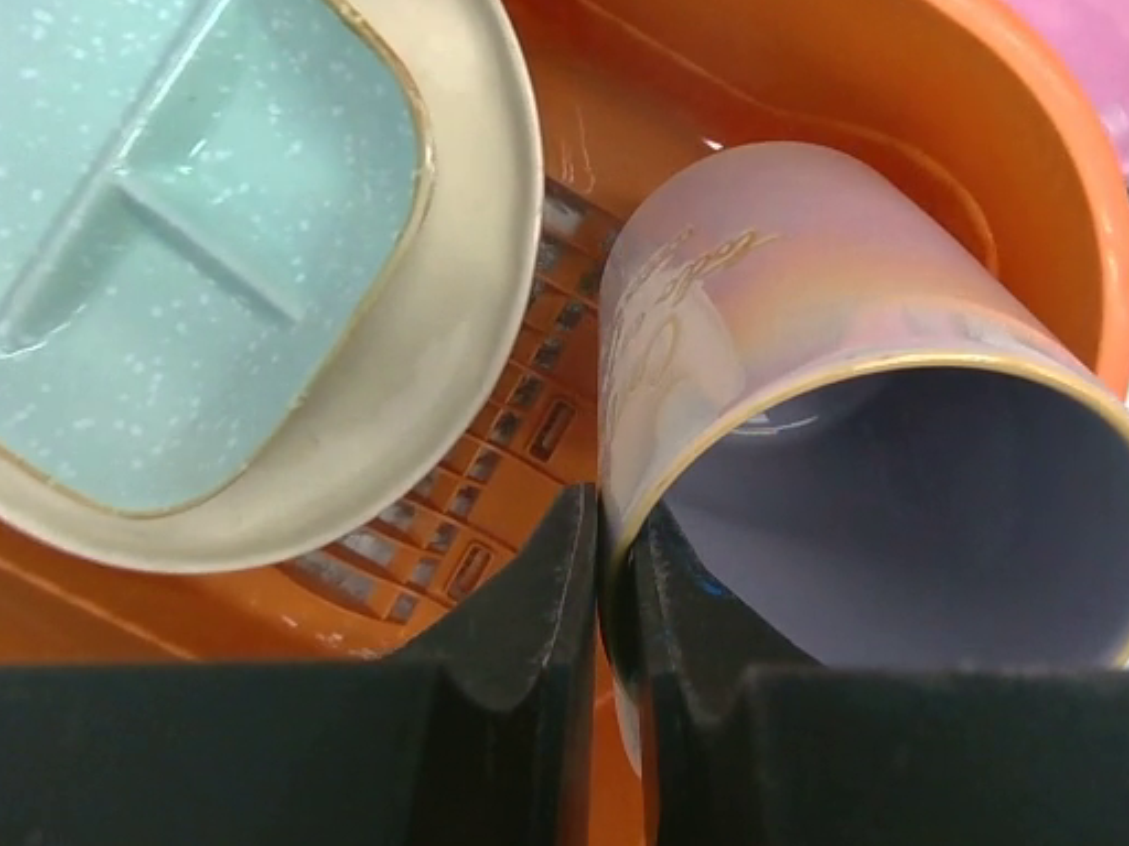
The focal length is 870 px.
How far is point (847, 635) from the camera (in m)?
0.168
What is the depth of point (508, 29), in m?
0.213
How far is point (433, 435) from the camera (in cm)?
23.1
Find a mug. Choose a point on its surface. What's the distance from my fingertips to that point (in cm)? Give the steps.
Where the fingertips would meet: at (616, 513), depth ~ 14.9 cm
Mug: at (874, 446), depth ~ 21.0 cm
Forward = object depth - fingertip depth = 21.0 - 14.9 = 6.1 cm
Right of the fingertips ~ 6.2 cm
Down from the fingertips ~ -0.9 cm
Distance = sqrt(forward**2 + right**2 + down**2) = sqrt(6.1**2 + 6.2**2 + (-0.9)**2) = 8.7 cm
